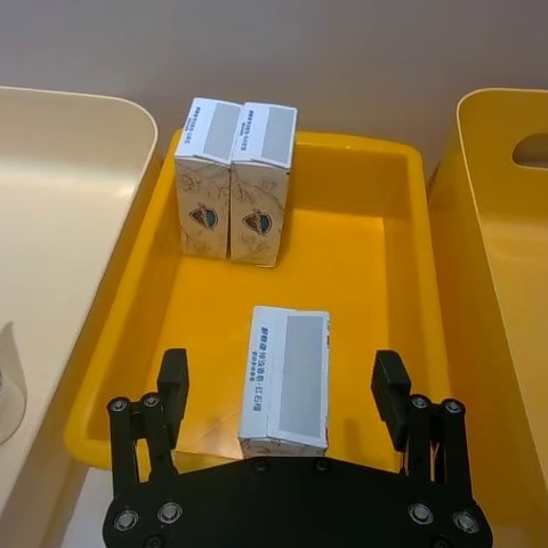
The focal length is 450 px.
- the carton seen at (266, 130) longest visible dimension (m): 0.112
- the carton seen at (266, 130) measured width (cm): 3.4
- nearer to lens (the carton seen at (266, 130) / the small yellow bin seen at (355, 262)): carton
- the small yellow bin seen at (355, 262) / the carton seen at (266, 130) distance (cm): 12.9
